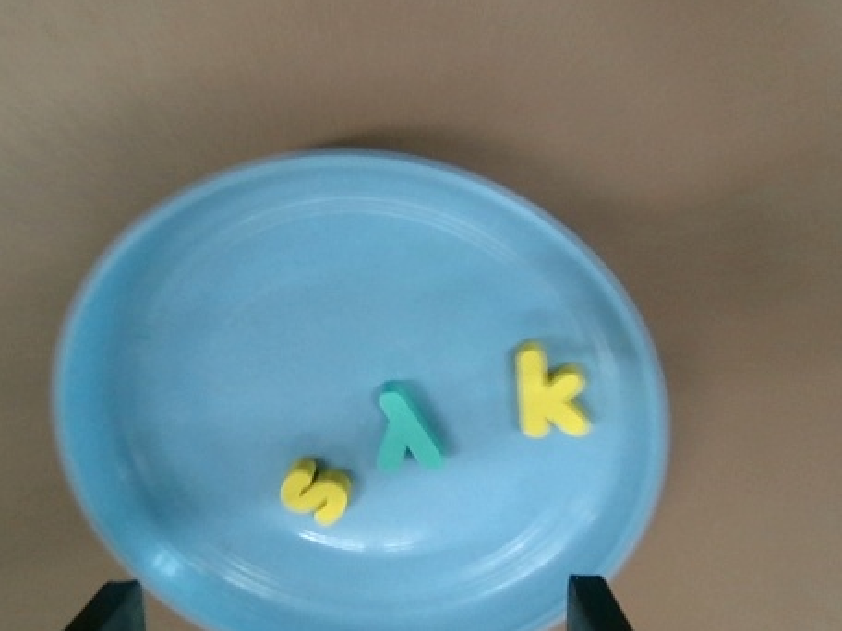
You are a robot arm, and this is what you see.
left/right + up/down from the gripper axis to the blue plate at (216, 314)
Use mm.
52 millimeters left, then 58 millimeters up
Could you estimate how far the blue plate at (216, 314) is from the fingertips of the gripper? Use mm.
110 millimeters
